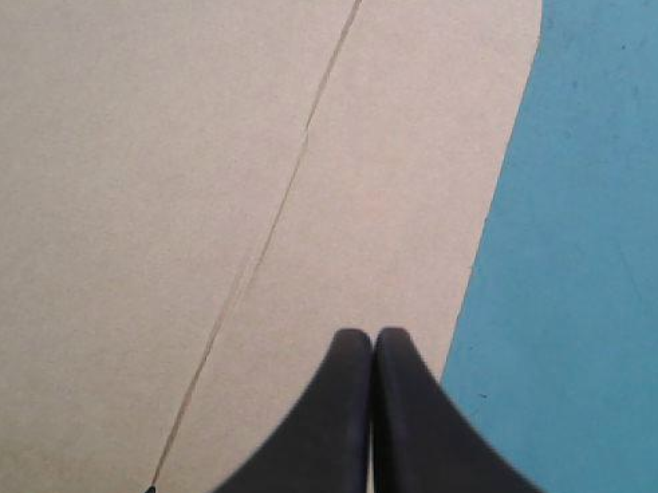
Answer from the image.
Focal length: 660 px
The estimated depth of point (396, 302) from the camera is 12.1 in.
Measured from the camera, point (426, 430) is 3.4 in away.
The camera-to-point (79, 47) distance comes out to 12.0 in.
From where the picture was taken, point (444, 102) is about 13.3 in away.
